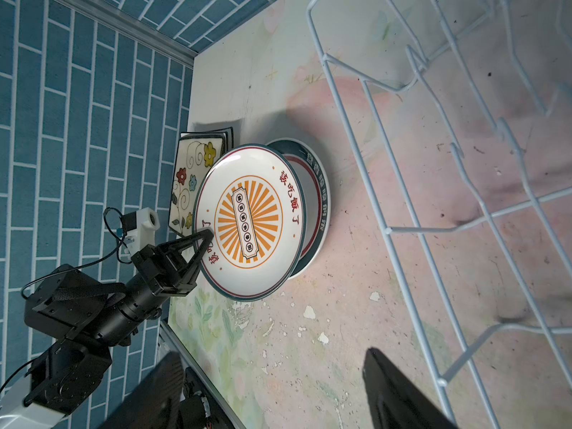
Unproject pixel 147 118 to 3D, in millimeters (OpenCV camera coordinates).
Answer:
(-375, -241, 636)

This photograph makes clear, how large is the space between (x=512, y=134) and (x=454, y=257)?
0.11m

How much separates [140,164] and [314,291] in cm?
57.3

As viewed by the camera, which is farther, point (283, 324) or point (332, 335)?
point (283, 324)

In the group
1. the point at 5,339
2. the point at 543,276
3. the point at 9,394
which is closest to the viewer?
the point at 543,276

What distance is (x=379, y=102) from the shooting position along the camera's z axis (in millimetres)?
297

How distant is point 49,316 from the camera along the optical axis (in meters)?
0.25

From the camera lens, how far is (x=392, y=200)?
0.28 metres

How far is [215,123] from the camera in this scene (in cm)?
55.9

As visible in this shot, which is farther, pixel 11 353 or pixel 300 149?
pixel 11 353

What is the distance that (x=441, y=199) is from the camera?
0.25 metres

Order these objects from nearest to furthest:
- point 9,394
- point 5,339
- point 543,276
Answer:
point 543,276 < point 9,394 < point 5,339

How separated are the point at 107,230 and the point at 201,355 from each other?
0.38 m

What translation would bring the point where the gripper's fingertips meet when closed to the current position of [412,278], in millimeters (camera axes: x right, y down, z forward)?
(138, 8, 168)

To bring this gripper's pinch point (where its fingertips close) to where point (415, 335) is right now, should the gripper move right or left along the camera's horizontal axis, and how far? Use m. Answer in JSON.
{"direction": "right", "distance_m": 0.139}

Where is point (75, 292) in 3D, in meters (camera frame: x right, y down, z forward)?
(-0.245, 0.085, 0.261)

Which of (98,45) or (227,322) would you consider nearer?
(227,322)

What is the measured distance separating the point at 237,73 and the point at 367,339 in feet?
1.65

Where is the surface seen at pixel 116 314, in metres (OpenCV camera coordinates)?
(-0.223, 0.123, 0.297)

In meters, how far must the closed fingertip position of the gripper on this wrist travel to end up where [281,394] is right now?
0.35

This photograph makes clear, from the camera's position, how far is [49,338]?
53.0 cm

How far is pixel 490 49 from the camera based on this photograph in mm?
232

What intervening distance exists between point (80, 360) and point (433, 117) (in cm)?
47.2

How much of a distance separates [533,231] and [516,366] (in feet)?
0.34

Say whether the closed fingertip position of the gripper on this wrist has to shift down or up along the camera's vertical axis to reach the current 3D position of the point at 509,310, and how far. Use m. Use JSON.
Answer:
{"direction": "down", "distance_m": 0.020}

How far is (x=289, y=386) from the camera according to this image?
362mm

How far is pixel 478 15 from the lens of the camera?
0.787 feet
